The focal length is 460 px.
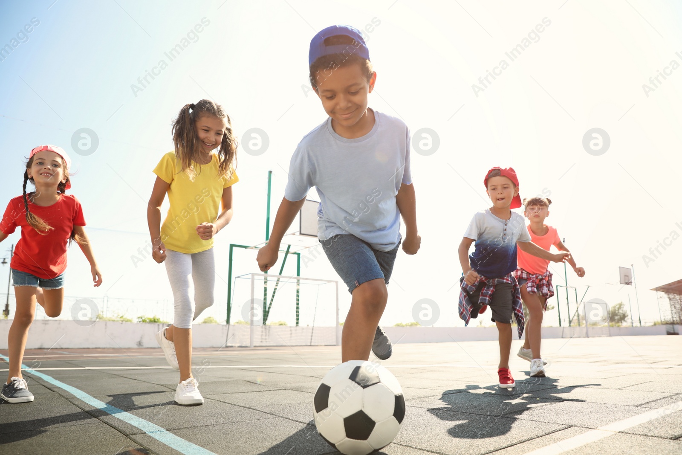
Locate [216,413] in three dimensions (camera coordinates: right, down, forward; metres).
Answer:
(-0.65, 0.96, 2.38)

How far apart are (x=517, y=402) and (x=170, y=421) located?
188 centimetres

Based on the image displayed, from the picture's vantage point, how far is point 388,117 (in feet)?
7.81

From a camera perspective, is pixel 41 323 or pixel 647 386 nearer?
pixel 647 386

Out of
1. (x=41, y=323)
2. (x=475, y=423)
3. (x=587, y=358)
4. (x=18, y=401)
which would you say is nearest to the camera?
(x=475, y=423)

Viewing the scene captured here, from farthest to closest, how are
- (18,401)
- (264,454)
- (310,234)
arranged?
(310,234)
(18,401)
(264,454)

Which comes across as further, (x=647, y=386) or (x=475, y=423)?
(x=647, y=386)

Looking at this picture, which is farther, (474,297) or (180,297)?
(474,297)

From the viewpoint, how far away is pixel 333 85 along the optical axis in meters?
2.12

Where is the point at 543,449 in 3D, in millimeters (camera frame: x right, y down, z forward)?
(705, 773, 1596)

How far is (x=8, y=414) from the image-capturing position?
238 centimetres

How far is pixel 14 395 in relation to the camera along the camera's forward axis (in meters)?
2.78

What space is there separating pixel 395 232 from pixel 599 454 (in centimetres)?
134

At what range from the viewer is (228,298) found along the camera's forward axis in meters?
14.4

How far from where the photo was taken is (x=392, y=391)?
1725 millimetres

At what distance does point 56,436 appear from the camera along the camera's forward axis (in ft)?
6.11

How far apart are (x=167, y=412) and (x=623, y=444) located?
206 cm

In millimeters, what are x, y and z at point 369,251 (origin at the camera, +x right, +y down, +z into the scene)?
(139, 117, 2254)

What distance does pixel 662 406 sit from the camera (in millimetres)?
2336

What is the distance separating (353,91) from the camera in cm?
214

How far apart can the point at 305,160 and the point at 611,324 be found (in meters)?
34.6

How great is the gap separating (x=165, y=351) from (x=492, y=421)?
7.48ft

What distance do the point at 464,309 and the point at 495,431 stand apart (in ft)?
6.35
